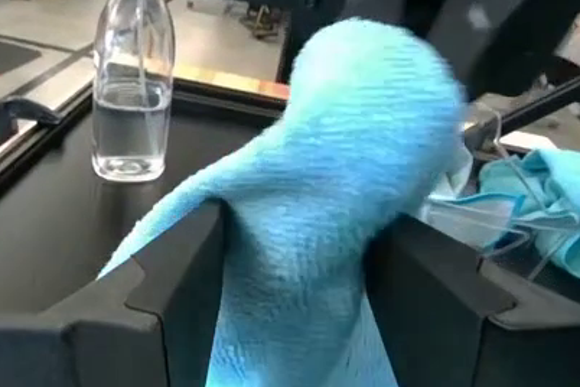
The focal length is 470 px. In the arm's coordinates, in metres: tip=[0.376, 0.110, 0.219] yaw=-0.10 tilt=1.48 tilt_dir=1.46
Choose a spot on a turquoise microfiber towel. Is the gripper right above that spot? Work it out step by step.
Turquoise microfiber towel: at (339, 168)
Spot straight below the gripper: (292, 218)
Error right in the picture ≈ 0.003 m
Error up in the picture ≈ -0.015 m (measured parallel to the ground, though from here the point appears above the landing spot)
Picture right, in the arm's axes = (cos(yaw), sin(yaw)) = (cos(-0.10), sin(-0.10)) = (0.995, -0.100)
Picture up, in the arm's axes = (-sin(yaw), cos(yaw)) = (0.100, 0.995)
Move = error right × picture right + error up × picture up = 0.003 × (0.995, -0.100) + (-0.015) × (0.100, 0.995) = (0.001, -0.015) m
New position = tip + move = (0.376, 0.110) + (0.001, -0.015) = (0.377, 0.095) m
Distance to move = √(0.001² + (-0.015)²) = 0.015 m
Lined up (within 0.02 m)? 0.015 < 0.02, so yes
